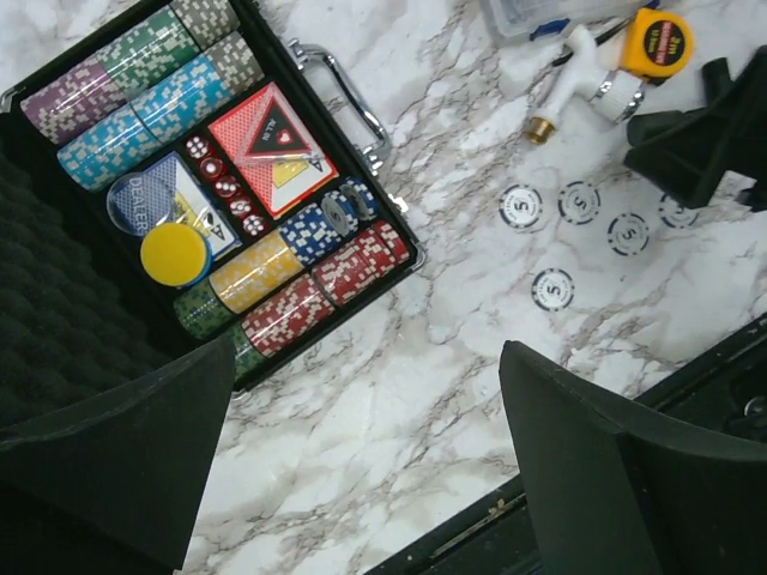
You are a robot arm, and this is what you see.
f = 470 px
What's the yellow disc near column 174, row 250's width, in millimetres? No need to be exact.
Approximately 53 mm.
Camera distance of the metal handle near column 307, row 54, in millimetres? No need to be exact.
Approximately 387 mm.
The metal handle near column 307, row 54 to the black case near column 28, row 150, how far, in millimetres? No need to be exact.
Approximately 228 mm.
